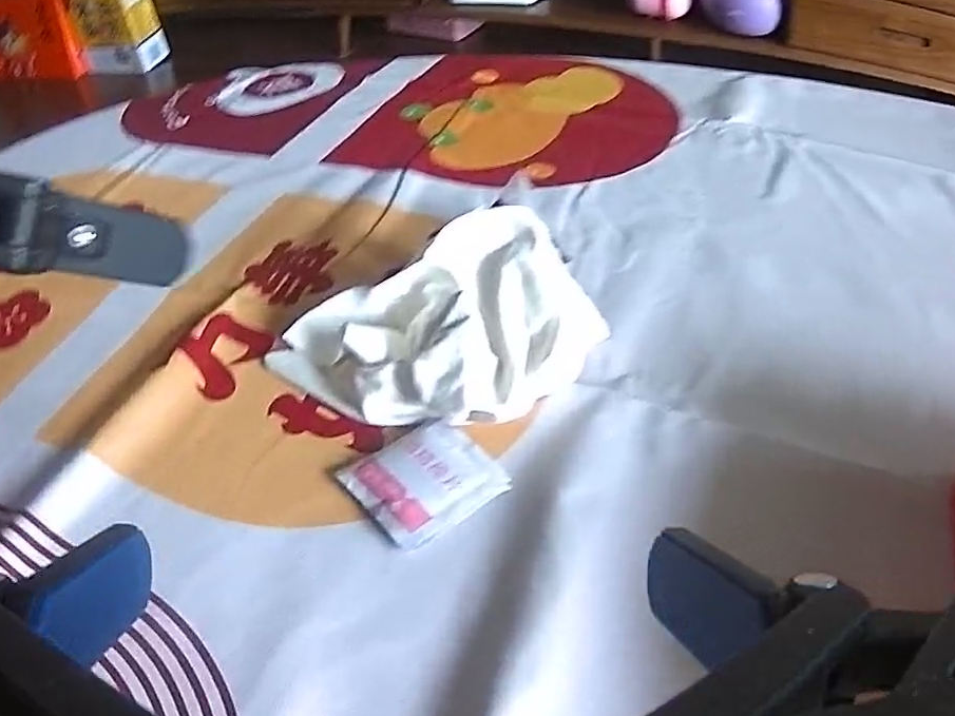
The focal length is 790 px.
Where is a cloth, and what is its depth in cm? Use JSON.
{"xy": [481, 329], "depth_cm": 29.4}
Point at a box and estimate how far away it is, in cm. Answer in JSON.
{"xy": [24, 34], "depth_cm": 205.3}
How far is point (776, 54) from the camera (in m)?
1.364
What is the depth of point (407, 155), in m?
0.480
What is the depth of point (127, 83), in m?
1.962
